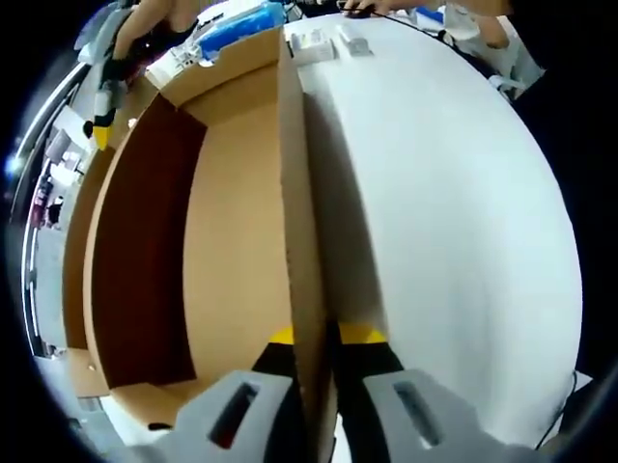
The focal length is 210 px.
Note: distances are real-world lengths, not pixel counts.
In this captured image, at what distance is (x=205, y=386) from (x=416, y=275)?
7.79 inches

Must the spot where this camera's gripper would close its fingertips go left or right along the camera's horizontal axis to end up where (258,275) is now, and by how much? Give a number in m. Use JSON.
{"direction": "left", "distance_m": 0.044}

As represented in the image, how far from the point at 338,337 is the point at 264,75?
0.746ft

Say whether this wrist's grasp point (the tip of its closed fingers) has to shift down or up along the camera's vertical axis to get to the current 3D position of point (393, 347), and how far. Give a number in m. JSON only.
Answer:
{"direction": "down", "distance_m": 0.024}

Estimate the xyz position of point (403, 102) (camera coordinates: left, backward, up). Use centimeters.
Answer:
(-8.2, -16.4, 13.3)

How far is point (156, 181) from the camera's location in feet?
0.491

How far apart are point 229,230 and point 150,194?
9.8 cm

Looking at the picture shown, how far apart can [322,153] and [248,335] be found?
0.508ft

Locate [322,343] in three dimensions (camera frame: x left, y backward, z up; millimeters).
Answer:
(0, -91, -55)

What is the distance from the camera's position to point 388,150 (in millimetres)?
151

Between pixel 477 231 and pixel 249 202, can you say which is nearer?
pixel 477 231

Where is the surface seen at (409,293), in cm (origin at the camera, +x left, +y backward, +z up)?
(-5.6, -12.0, -3.9)

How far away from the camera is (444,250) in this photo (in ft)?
0.401

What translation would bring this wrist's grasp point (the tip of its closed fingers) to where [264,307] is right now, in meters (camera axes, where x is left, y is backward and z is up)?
(0.039, -0.008, -0.001)

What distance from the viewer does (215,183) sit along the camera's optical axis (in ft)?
0.563

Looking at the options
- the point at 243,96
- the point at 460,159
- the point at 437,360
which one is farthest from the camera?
the point at 243,96

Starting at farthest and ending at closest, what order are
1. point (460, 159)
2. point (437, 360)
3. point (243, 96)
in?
point (243, 96), point (460, 159), point (437, 360)

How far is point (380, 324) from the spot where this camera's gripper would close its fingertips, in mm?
41

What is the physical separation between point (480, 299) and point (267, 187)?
7.23 inches

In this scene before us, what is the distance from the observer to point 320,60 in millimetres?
212

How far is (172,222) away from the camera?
166 mm

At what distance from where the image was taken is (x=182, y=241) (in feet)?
0.550

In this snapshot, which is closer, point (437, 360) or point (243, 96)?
point (437, 360)

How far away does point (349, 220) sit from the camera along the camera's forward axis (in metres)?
0.141

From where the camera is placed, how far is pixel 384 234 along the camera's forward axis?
0.134 meters

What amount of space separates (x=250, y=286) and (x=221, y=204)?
0.078 meters

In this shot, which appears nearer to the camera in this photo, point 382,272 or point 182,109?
point 382,272
